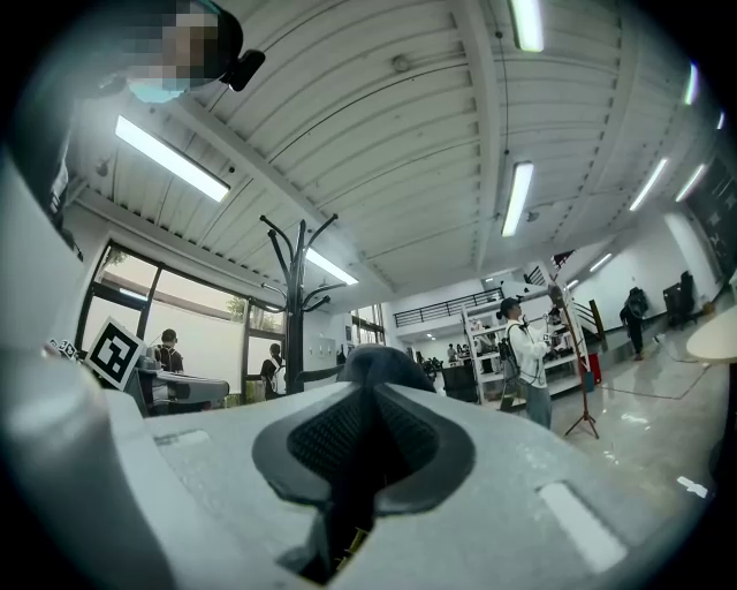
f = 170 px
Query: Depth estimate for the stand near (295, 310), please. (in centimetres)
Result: 51.2 centimetres or so.
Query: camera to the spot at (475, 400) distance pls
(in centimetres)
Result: Looks like 212.5 centimetres.
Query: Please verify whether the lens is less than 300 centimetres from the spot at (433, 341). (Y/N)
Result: N.
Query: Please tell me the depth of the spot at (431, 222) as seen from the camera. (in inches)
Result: About 87.9 inches.
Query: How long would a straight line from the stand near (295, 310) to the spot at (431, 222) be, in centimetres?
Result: It's about 230.8 centimetres.
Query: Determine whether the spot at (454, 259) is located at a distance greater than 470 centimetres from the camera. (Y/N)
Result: N.
